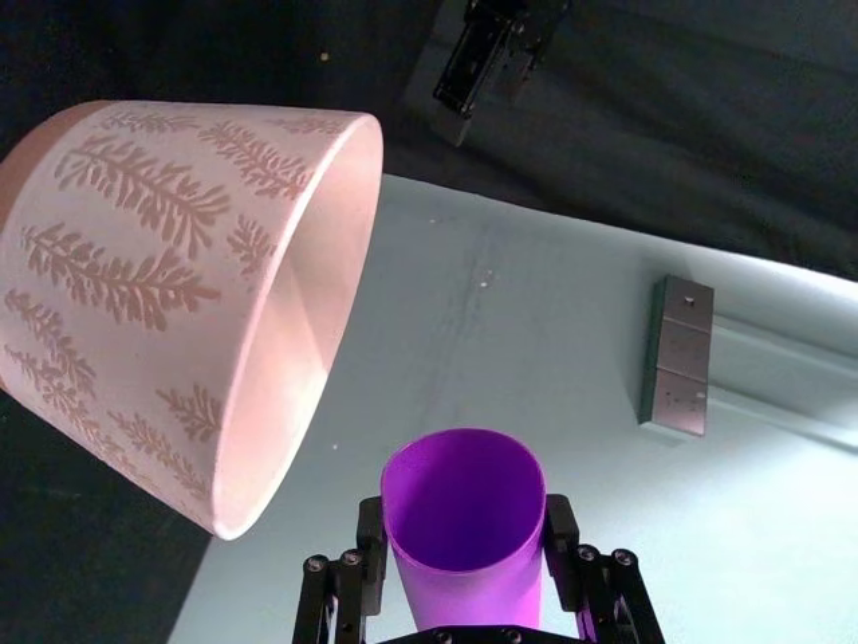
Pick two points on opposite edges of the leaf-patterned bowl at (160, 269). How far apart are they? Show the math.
Real size: about 10.2 cm
Opposite edges: (175, 509), (194, 104)
Size in the image = sqrt((194 - 175)^2 + (509 - 104)^2) = 405 px
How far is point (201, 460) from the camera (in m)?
0.113
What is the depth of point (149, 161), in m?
0.119
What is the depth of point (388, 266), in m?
0.868
